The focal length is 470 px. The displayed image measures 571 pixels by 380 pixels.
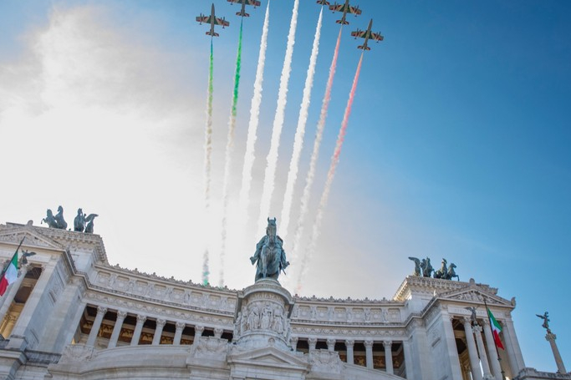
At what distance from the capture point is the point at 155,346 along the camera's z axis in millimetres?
24015

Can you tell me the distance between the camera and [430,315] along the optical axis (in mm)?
55021

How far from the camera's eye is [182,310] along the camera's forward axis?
60538 mm

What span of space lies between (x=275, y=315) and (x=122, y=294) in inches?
1435

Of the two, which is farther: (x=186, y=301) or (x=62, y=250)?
(x=186, y=301)

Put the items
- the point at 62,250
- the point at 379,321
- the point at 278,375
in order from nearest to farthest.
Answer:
the point at 278,375
the point at 62,250
the point at 379,321

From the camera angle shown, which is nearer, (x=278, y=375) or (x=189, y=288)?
(x=278, y=375)

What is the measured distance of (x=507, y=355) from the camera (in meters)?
51.5

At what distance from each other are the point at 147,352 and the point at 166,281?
40643mm

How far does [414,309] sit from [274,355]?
40475 mm

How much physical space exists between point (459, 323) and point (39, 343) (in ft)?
150

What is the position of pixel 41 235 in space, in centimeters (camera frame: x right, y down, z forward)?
(-2665, 505, 5137)

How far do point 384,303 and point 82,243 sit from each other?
132 ft

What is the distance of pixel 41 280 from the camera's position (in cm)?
4872

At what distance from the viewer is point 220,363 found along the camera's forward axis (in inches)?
890

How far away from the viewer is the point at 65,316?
5139cm

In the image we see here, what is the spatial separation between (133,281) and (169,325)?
745 centimetres

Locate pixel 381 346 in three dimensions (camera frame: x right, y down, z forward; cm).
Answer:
(1277, 2076, 6132)

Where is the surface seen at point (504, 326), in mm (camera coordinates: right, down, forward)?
(25372, 15794, 53261)

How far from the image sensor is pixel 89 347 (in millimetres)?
25067

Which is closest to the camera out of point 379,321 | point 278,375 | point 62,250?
point 278,375

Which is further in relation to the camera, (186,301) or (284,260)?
(186,301)

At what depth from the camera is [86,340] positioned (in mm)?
58153
